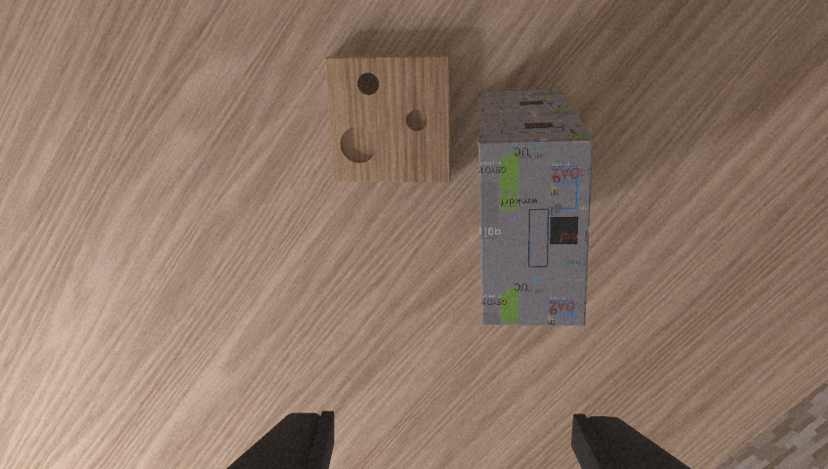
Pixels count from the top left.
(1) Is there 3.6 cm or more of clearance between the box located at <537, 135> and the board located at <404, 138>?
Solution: no
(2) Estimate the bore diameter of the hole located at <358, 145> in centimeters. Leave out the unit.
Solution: 2.2
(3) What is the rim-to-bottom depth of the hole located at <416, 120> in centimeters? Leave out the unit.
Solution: 0.5
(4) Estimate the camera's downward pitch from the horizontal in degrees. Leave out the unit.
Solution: 68
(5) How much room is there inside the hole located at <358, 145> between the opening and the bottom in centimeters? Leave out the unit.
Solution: 0.5
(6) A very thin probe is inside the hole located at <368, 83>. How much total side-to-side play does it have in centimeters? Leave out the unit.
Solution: 1.3
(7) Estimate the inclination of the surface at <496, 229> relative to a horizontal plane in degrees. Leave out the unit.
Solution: 0
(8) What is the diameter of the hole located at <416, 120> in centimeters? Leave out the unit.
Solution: 1.2
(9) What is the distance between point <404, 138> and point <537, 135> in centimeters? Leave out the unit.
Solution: 13.1
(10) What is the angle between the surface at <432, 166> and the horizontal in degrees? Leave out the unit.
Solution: 0
